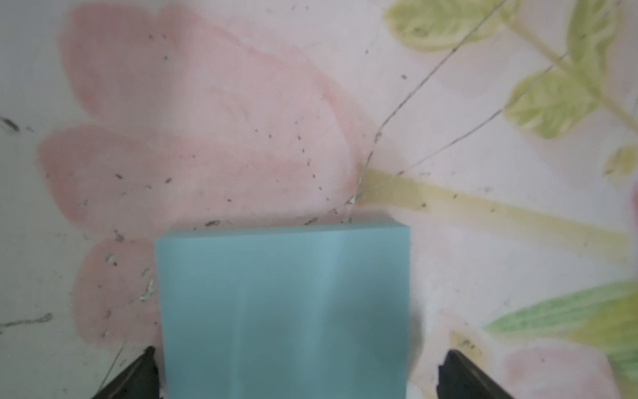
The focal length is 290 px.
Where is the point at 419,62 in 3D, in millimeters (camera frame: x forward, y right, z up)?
(98, 33, 42)

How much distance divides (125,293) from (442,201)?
0.363 feet

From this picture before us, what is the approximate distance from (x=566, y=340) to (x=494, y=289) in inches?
1.52

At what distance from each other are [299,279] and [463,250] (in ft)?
0.201

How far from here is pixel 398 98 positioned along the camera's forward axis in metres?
0.098

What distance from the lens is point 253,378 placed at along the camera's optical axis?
0.088 m

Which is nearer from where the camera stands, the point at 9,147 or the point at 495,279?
the point at 9,147

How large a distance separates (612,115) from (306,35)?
11.3 centimetres

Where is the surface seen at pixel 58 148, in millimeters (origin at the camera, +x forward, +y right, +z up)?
(82, -79, 14)

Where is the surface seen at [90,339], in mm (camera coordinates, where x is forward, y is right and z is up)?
(89, -75, -43)

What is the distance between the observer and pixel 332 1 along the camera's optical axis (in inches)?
3.60

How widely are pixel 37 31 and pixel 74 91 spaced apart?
1.8 cm

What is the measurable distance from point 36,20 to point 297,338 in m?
0.116

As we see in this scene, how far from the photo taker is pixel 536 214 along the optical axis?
111 mm

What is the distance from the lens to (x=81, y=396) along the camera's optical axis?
90mm

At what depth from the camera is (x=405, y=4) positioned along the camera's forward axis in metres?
0.095

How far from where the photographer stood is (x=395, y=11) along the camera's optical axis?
9.5 cm

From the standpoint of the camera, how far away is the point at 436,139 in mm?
102

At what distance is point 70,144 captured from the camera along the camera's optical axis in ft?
0.271

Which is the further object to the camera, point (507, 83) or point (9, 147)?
point (507, 83)
